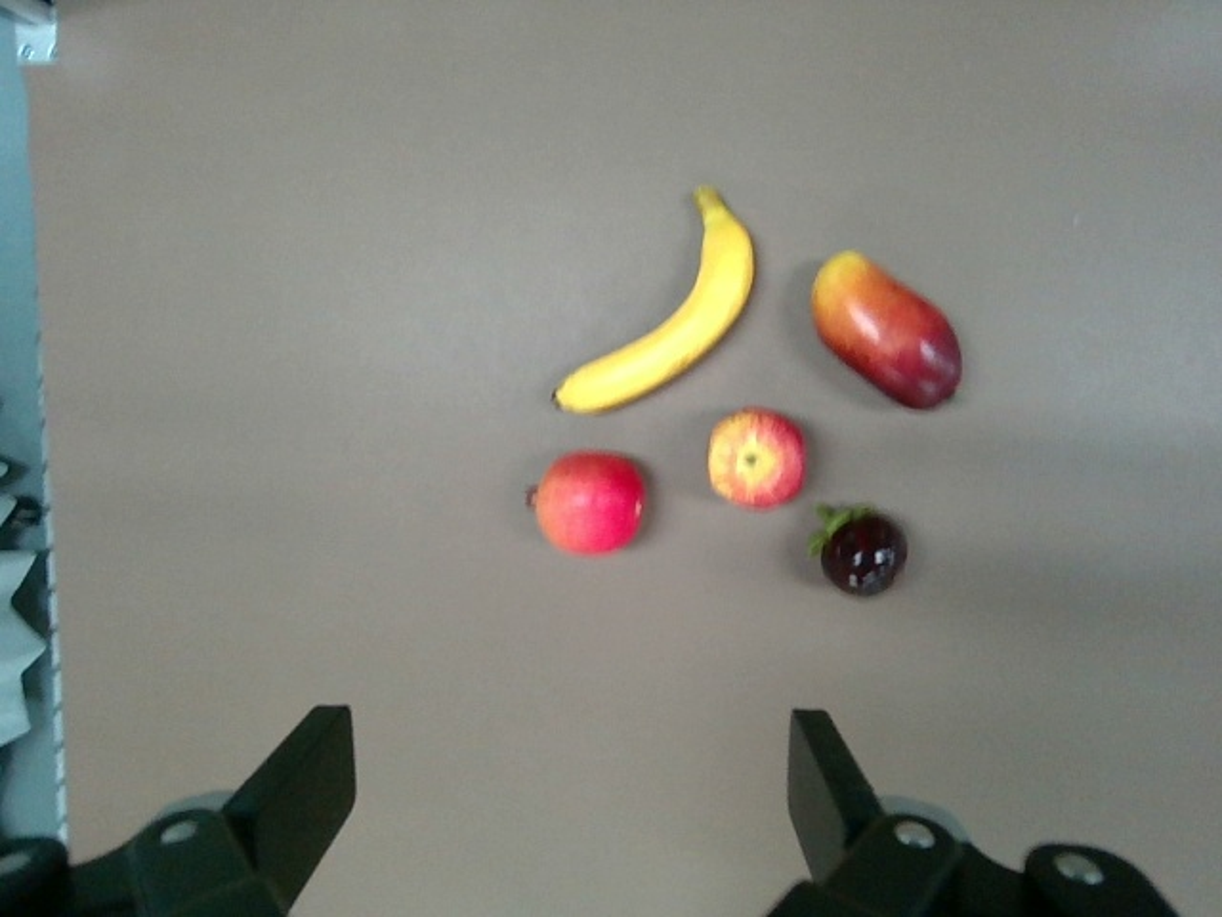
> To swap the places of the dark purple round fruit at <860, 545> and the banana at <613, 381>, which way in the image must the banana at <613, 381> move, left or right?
Right
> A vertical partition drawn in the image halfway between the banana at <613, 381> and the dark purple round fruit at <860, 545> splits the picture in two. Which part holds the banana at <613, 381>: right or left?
Left
